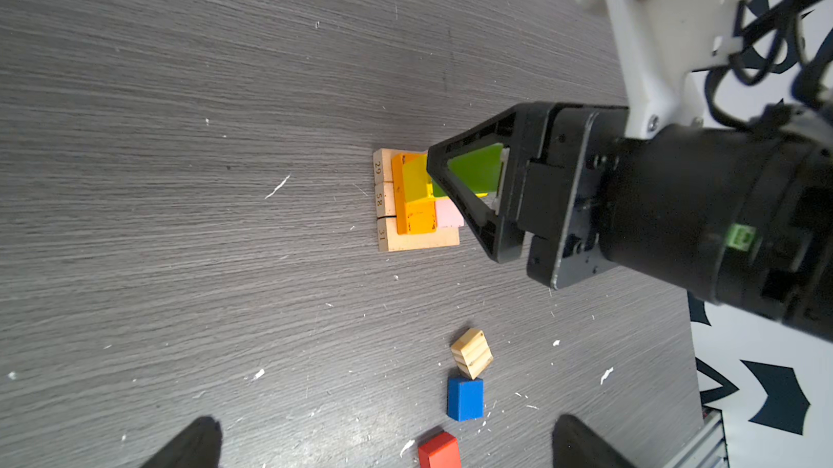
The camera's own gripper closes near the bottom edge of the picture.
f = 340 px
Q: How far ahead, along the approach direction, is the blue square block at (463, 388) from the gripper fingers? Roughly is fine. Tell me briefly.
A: 148 millimeters or so.
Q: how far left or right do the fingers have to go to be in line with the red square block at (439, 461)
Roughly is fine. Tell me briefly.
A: About 48 millimeters right, I think.
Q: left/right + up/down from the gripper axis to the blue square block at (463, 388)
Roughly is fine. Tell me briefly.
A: The gripper should go 73 millimeters right and 148 millimeters down.
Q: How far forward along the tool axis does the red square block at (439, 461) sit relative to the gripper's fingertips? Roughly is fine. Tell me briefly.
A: It's 110 millimeters.
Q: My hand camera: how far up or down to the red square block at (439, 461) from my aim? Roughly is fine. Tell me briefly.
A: 181 millimeters down in the tool frame.
